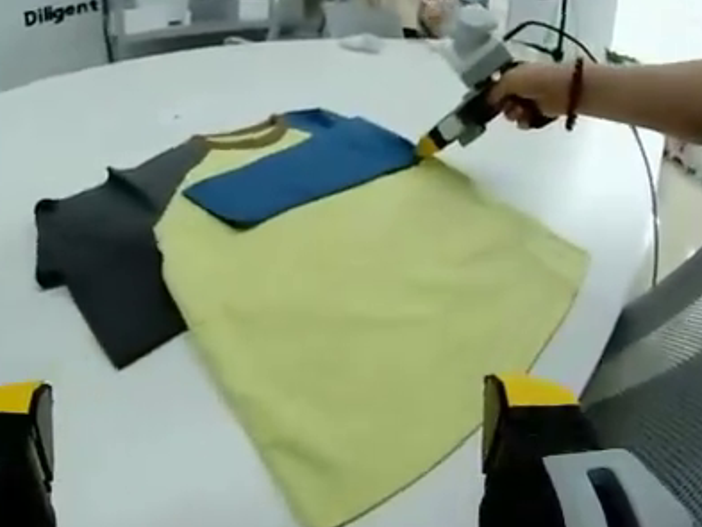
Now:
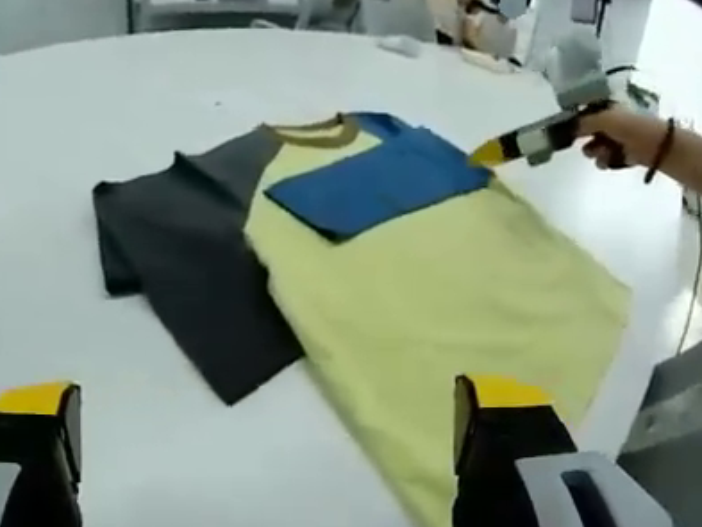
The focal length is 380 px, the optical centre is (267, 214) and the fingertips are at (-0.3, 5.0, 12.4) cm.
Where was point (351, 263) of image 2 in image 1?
[252, 248]
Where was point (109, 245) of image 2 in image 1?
[44, 256]
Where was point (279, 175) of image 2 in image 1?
[199, 178]
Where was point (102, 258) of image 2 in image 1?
[38, 268]
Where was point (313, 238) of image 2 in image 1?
[219, 229]
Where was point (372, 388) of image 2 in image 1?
[255, 360]
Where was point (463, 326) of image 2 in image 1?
[377, 300]
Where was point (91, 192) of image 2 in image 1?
[35, 209]
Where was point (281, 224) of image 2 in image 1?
[191, 219]
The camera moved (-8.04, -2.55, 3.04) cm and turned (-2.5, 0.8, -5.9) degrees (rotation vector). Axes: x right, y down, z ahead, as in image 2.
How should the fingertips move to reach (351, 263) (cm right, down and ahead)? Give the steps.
Match in image 1: (252, 248)
Lens distortion: small
Corrected for the turn = (252, 248) rotated by (2.5, -0.8, 5.9) degrees = (244, 229)
Disparity in x = 244 − 351 = -107 px
Pixels from centre = 244 − 267 = -23 px
Depth = (focal length × move right − pixels from centre × move ahead) / disparity = (380 × (-8.04) − (-23) × 3.04) / (-107) = (-3055.2 − (-69.92)) / (-107) = -2985.28 / (-107) = 27.9 cm
Right of the camera ≈ 6.3 cm
Down from the camera ≈ 3.7 cm
Offset = (right, down, depth) − fingertips = (6.3, 3.7, 27.9) − (-0.3, 5.0, 12.4) = (6.6, -1.3, 15.5) cm
Is that point where the fingertips would close? no
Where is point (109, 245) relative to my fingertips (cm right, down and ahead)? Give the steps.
Match in image 1: (44, 256)
Lens distortion: too large to triangulate
Depth ≈ 26.4 cm
Right of the camera ≈ -11.7 cm
Down from the camera ≈ 2.3 cm
Offset = (right, down, depth) − fingertips = (-11.7, 2.3, 26.4) − (-0.3, 5.0, 12.4) = (-11.4, -2.7, 14.0) cm
Is that point where the fingertips would close? no
